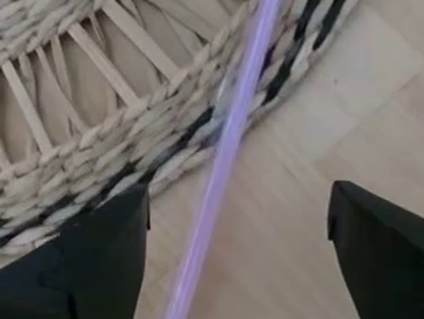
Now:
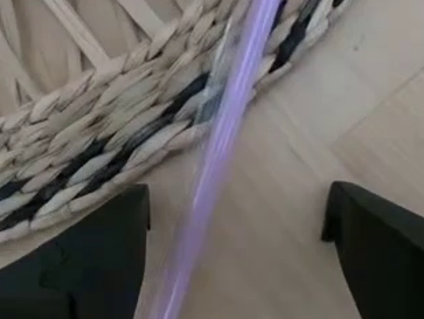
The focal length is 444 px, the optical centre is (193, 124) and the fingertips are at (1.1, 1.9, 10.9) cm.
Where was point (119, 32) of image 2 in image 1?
[145, 77]
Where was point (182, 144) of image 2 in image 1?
[194, 164]
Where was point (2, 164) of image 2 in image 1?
[59, 182]
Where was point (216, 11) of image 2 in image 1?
[219, 57]
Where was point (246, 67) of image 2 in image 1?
[243, 102]
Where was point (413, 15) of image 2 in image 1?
[382, 52]
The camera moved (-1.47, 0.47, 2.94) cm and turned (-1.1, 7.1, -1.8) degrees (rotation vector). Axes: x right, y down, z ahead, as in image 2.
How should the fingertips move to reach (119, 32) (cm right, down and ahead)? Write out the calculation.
Same point in image 1: (145, 77)
Lens distortion: small
Corrected for the turn = (145, 77) rotated by (1.1, -7.1, 1.8) degrees = (90, 65)
Shift in y = 65 - 32 = 33 px
Pixels from centre = 65 - 124 = -59 px
Depth = (focal length * move down - pixels from centre * move ahead) / shift = (444 * 0.47 - (-59) * 2.94) / 33 = (208.68 - (-173.46)) / 33 = 382.14 / 33 = 11.6 cm
Right of the camera = (x - centre x) * depth / focal length = (119 - 193) * 11.6 / 444 = -1.9 cm
Down from the camera = (y - centre y) * depth / focal length = (32 - 124) * 11.6 / 444 = -2.4 cm
Offset = (right, down, depth) - fingertips = (-1.9, -2.4, 11.6) - (1.1, 1.9, 10.9) = (-3.0, -4.3, 0.7) cm
Would the fingertips close on that exact spot? no
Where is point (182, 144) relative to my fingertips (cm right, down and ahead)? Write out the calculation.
Same point in image 1: (194, 164)
Lens distortion: small
Corrected for the turn = (194, 164) rotated by (1.1, -7.1, 1.8) degrees = (138, 155)
Shift in x = 138 - 182 = -44 px
Pixels from centre = 138 - 193 = -55 px
Depth = (focal length * move right - pixels from centre * move ahead) / shift = (444 * (-1.47) - (-55) * 2.94) / (-44) = (-652.68 - (-161.7)) / (-44) = -490.98 / (-44) = 11.2 cm
Right of the camera = (x - centre x) * depth / focal length = (182 - 193) * 11.2 / 444 = -0.3 cm
Down from the camera = (y - centre y) * depth / focal length = (144 - 124) * 11.2 / 444 = 0.5 cm
Offset = (right, down, depth) - fingertips = (-0.3, 0.5, 11.2) - (1.1, 1.9, 10.9) = (-1.4, -1.4, 0.3) cm
Would the fingertips close on that exact spot? maybe
